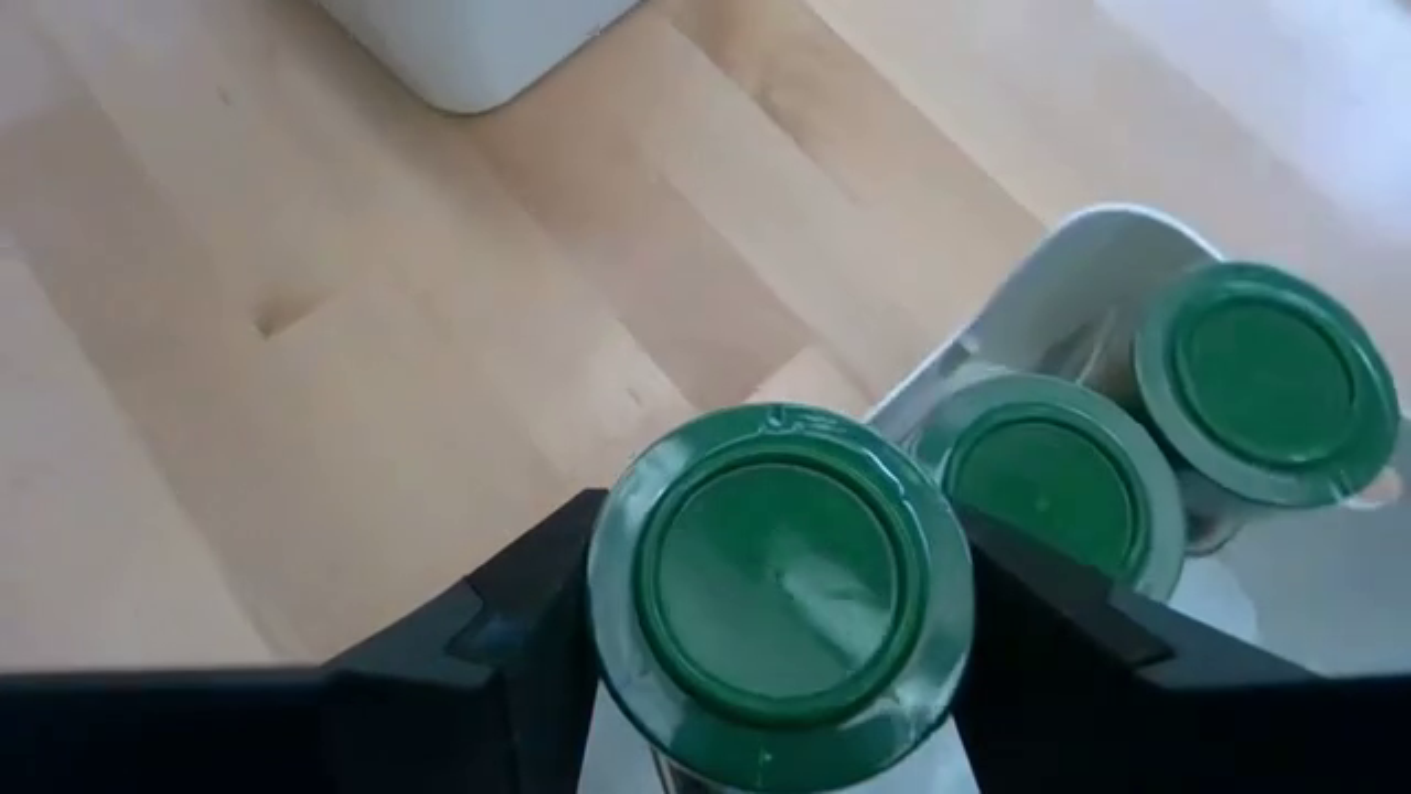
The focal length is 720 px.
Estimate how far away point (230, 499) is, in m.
0.215
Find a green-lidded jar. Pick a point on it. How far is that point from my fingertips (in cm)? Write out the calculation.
Where the fingertips would meet: at (770, 513), depth ≈ 10.9 cm
Green-lidded jar: at (777, 578), depth ≈ 7.8 cm
Forward = object depth - fingertip depth = 7.8 - 10.9 = -3.1 cm
Right of the fingertips ≈ -0.2 cm
Down from the fingertips ≈ 0.2 cm
Straight-line distance = √(forward² + right² + down²) = √((-3.1)² + (-0.2)² + 0.2²) = 3.1 cm
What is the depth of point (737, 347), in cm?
23.2
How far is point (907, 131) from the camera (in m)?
0.256
